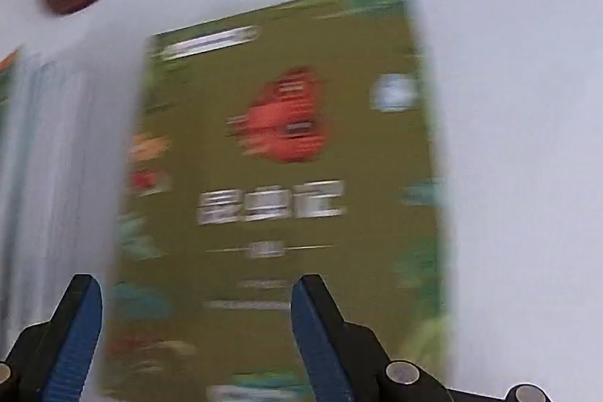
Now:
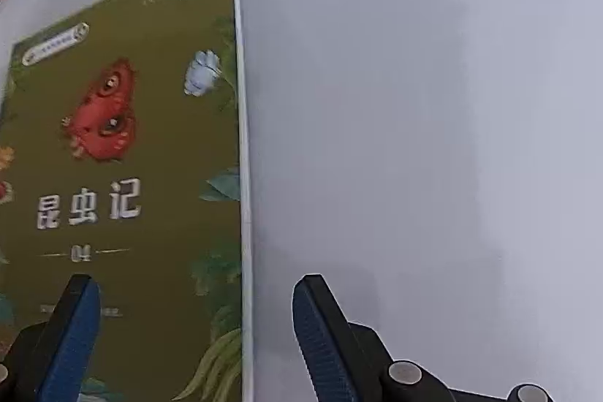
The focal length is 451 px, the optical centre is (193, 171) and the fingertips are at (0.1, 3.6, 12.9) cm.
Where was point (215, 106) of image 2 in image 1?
[410, 123]
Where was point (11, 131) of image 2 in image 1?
[161, 122]
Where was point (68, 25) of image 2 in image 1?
[225, 26]
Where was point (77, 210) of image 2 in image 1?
[256, 207]
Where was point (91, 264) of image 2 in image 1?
[281, 259]
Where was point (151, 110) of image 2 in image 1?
[342, 119]
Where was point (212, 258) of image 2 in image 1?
[413, 255]
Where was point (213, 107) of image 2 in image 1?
[407, 123]
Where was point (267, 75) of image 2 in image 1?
[455, 102]
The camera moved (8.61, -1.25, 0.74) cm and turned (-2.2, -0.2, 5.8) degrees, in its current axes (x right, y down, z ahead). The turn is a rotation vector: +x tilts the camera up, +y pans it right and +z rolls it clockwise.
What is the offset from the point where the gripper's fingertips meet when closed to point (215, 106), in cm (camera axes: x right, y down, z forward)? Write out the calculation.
Same point in image 1: (410, 123)
Lens distortion: too large to triangulate
Depth ≈ 17.6 cm
Right of the camera = (x - centre x) × depth / focal length = (215 - 193) × 17.6 / 451 = 0.9 cm
Down from the camera = (y - centre y) × depth / focal length = (106 - 171) × 17.6 / 451 = -2.5 cm
Offset = (right, down, depth) - fingertips = (0.9, -2.5, 17.6) - (0.1, 3.6, 12.9) = (0.8, -6.1, 4.7) cm
Would closing now pinch that exact spot? no
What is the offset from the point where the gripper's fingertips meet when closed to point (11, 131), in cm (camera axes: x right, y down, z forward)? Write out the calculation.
Same point in image 1: (161, 122)
Lens distortion: too large to triangulate
Depth ≈ 25.1 cm
Right of the camera ≈ -10.8 cm
Down from the camera ≈ -2.3 cm
Offset = (right, down, depth) - fingertips = (-10.8, -2.3, 25.1) - (0.1, 3.6, 12.9) = (-10.9, -5.9, 12.2) cm
Would closing now pinch that exact spot? no
